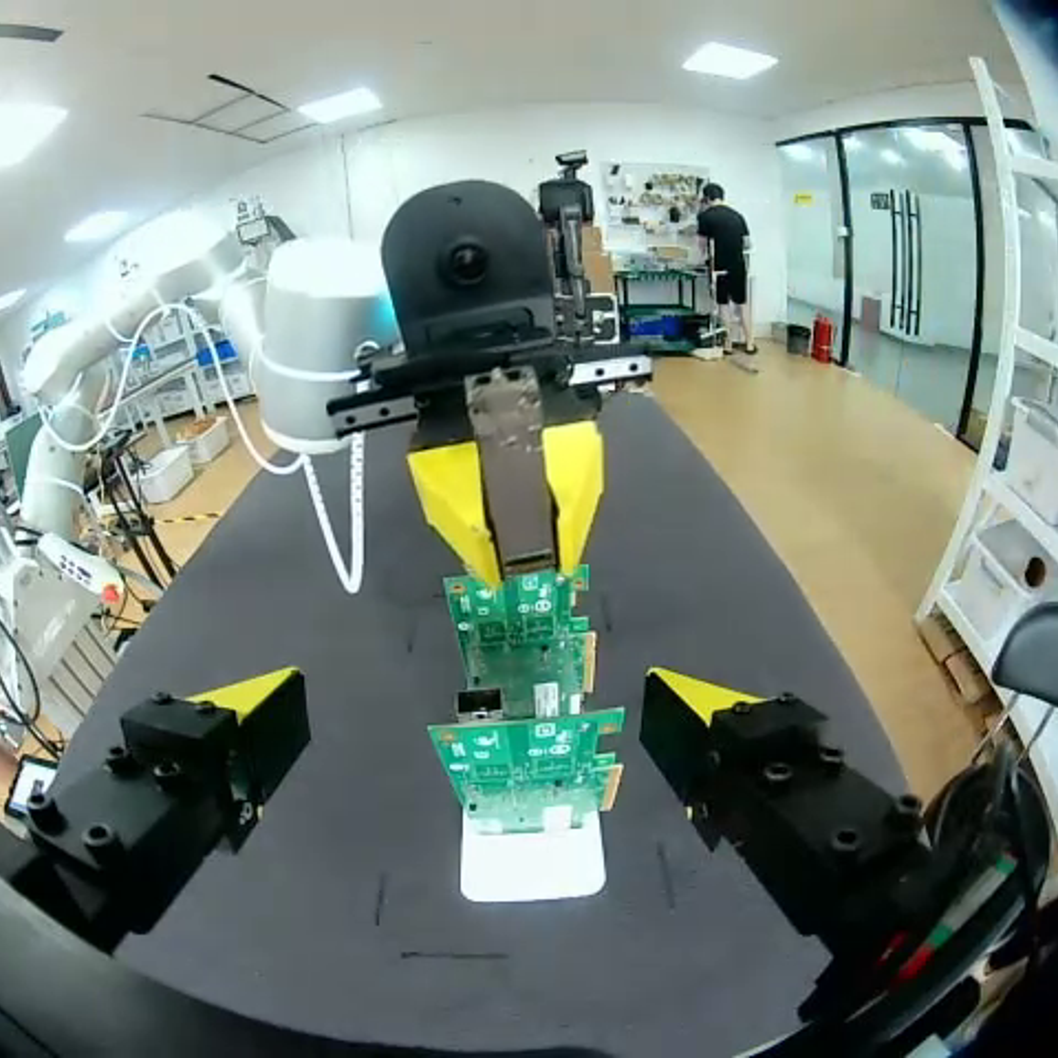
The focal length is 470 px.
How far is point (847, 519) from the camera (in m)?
1.524
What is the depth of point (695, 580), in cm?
38.4
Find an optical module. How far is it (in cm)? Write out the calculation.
Pixel: (516, 441)
Endpoints: (480, 475), (546, 467)
Apparent size = sqrt((546 - 480)^2 + (475 - 467)^2) = 66 px
True size ≈ 1.4 cm
Distance from the camera = focal length * true size / apparent size = 470 * 1.4 / 66 = 10.0 cm
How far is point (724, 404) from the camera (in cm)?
259.2
